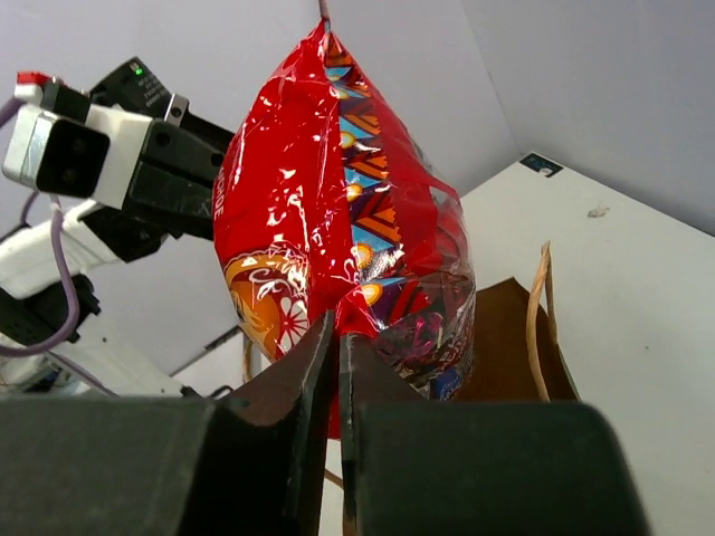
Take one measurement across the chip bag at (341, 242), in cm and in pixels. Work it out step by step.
True size ≈ 9.8 cm
Endpoints: (239, 319), (432, 174)
Size in pixels = √((432 − 239)² + (319 − 174)²) = 241 px
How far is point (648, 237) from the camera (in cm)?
60.8
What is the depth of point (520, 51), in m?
0.721
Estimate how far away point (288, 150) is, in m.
0.181
